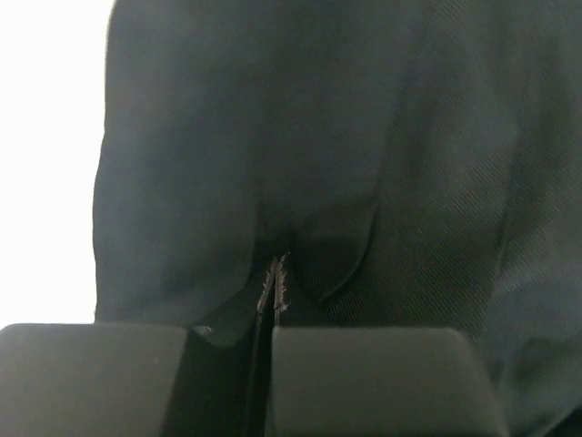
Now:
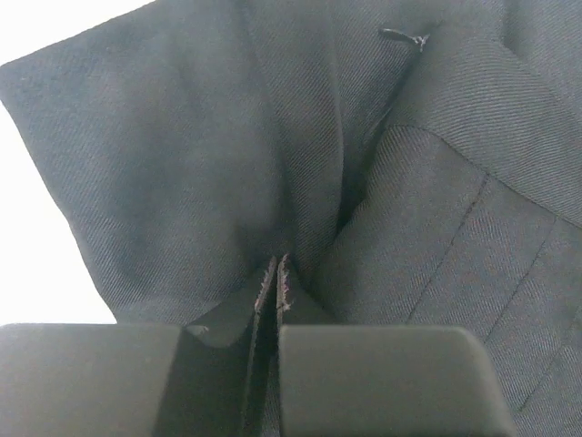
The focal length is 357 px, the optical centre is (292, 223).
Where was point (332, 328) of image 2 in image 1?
on the gripper
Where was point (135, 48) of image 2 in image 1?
out of view
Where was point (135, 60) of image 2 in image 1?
out of view
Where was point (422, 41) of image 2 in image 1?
out of view
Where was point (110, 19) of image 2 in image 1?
out of view
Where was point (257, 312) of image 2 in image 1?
on the gripper
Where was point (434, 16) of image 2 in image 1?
out of view
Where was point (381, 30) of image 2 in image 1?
out of view
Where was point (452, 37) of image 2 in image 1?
out of view
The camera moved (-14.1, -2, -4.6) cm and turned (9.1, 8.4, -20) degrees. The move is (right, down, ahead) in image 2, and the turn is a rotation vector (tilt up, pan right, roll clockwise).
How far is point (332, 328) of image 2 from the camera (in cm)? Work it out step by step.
In image 1: it moves with the camera, so can't triangulate
Depth by eye ~ 3.4 cm
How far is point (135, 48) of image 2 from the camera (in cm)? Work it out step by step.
In image 1: out of view, so can't triangulate
Depth by eye ~ 11.1 cm
